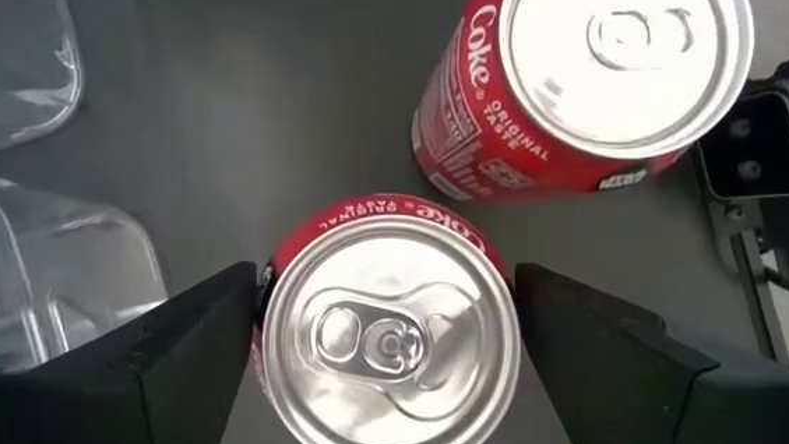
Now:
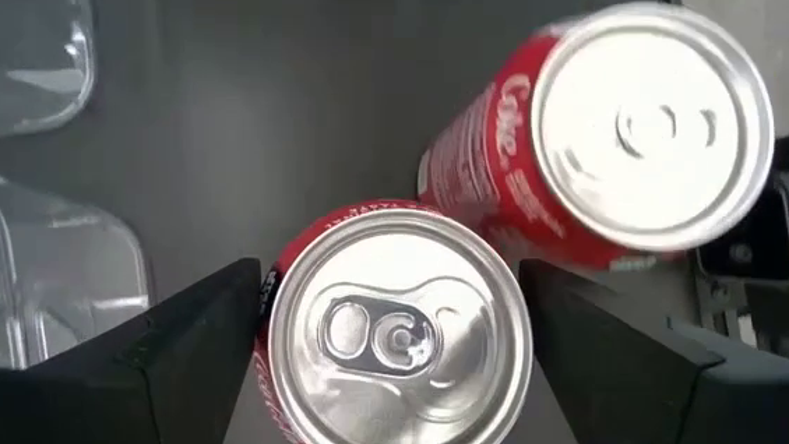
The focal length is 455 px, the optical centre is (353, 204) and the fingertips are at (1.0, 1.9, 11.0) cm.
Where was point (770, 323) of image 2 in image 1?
[787, 234]
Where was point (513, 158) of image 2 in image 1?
[487, 88]
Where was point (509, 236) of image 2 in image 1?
[496, 171]
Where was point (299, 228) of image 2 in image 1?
[298, 218]
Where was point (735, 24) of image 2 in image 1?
out of view
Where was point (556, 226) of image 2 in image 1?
[539, 151]
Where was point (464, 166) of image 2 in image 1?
[446, 108]
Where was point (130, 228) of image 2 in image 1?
[139, 222]
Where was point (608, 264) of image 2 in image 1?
[597, 184]
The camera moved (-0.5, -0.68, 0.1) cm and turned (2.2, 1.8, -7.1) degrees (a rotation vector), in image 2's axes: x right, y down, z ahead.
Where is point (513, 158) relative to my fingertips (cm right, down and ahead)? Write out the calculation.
In image 1: (487, 88)
Lens distortion: small
Without the rotation = (487, 88) rotated by (-2.2, -1.8, 7.1) degrees = (483, 124)
Disparity in y = 124 - 158 = -34 px
Pixels from centre = 124 - 204 = -80 px
Depth = (focal length × move down - pixels from centre × move ahead) / disparity = (455 × (-0.68) - (-80) × 0.1) / (-34) = (-309.4 - (-8)) / (-34) = -301.4 / (-34) = 8.9 cm
Right of the camera = (x - centre x) × depth / focal length = (513 - 353) × 8.9 / 455 = 3.1 cm
Down from the camera = (y - centre y) × depth / focal length = (158 - 204) × 8.9 / 455 = -0.9 cm
Offset = (right, down, depth) - fingertips = (3.1, -0.9, 8.9) - (1.0, 1.9, 11.0) = (2.1, -2.8, -2.1) cm
Would closing now pinch that exact spot? no
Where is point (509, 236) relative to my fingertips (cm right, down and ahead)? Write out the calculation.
In image 1: (496, 171)
Lens distortion: small
Without the rotation = (496, 171) rotated by (-2.2, -1.8, 7.1) degrees = (482, 206)
Disparity in y = 206 - 236 = -30 px
Pixels from centre = 206 - 204 = 2 px
Depth = (focal length × move down - pixels from centre × move ahead) / disparity = (455 × (-0.68) - 2 × 0.1) / (-30) = (-309.4 - 0.2) / (-30) = -309.6 / (-30) = 10.3 cm
Right of the camera = (x - centre x) × depth / focal length = (509 - 353) × 10.3 / 455 = 3.5 cm
Down from the camera = (y - centre y) × depth / focal length = (236 - 204) × 10.3 / 455 = 0.7 cm
Offset = (right, down, depth) - fingertips = (3.5, 0.7, 10.3) - (1.0, 1.9, 11.0) = (2.5, -1.2, -0.7) cm
Would closing now pinch that exact spot? maybe
